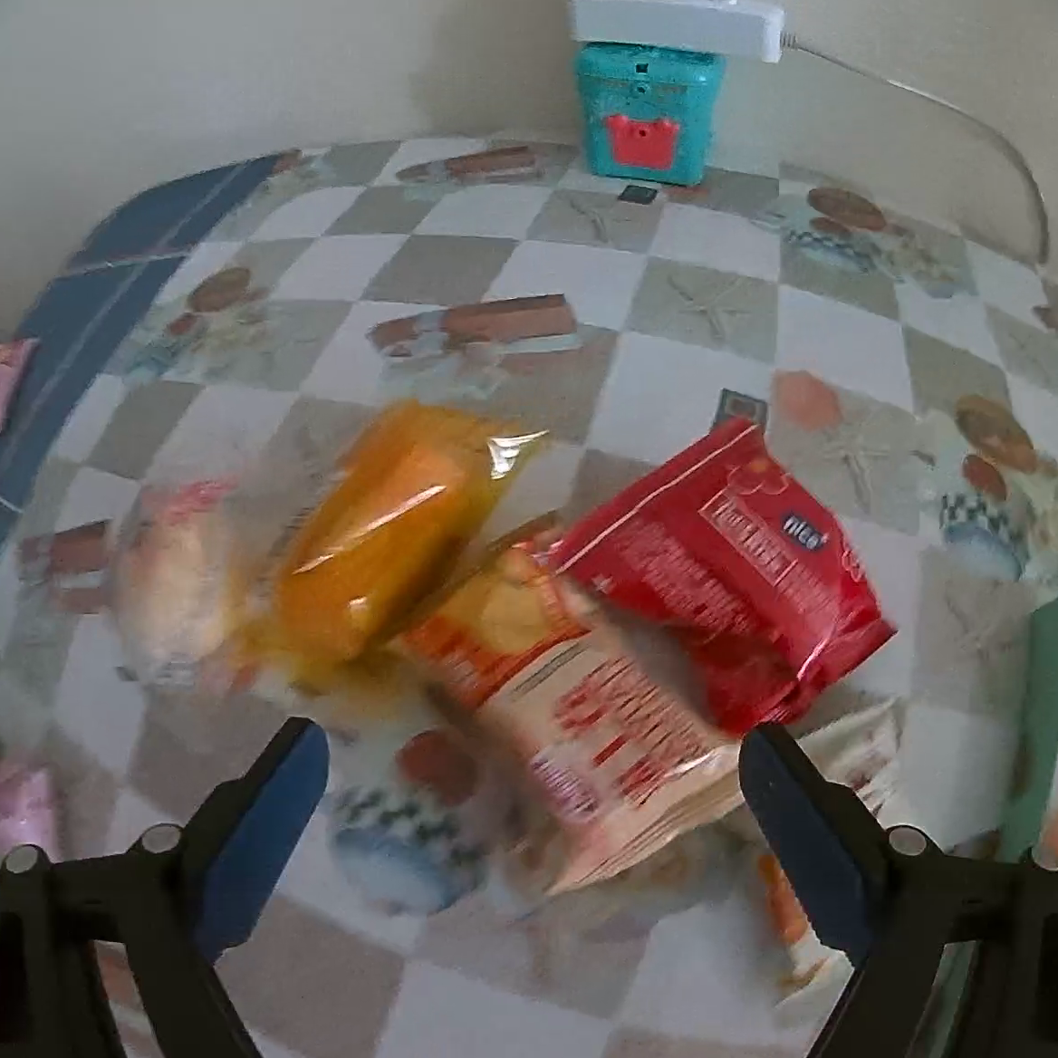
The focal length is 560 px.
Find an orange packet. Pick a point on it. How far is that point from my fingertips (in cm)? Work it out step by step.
Where the fingertips would meet: pixel (534, 720), depth ≈ 12.9 cm
Orange packet: pixel (373, 544), depth ≈ 14.9 cm
Forward = object depth - fingertip depth = 14.9 - 12.9 = 2.0 cm
Right of the fingertips ≈ -4.4 cm
Down from the fingertips ≈ -4.2 cm
Straight-line distance = √(forward² + right² + down²) = √(2.0² + (-4.4)² + (-4.2)²) = 6.4 cm
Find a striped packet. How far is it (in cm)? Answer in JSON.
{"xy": [592, 724], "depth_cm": 12.4}
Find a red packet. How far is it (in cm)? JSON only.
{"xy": [727, 562], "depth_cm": 13.6}
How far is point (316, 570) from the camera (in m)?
0.14
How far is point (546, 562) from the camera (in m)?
0.15
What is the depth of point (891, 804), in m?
0.12
